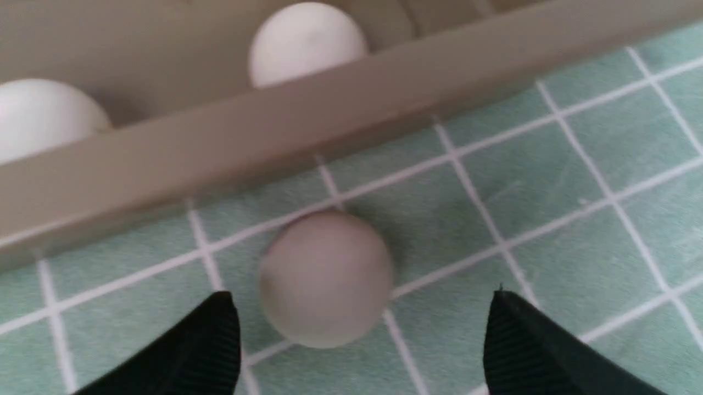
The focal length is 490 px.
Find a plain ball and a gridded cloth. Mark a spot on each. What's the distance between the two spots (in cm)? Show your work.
Plain ball: at (325, 272), depth ≈ 13.1 cm
Gridded cloth: at (535, 196), depth ≈ 18.4 cm
Gap across the image ≈ 7.8 cm
Depth gap = 18.4 - 13.1 = 5.3 cm
Distance = sqrt(gap across the image^2 + depth gap^2) = sqrt(7.8^2 + 5.3^2) = 9.4 cm
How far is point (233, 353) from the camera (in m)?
0.11
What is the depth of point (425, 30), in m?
0.20
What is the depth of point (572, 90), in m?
0.20
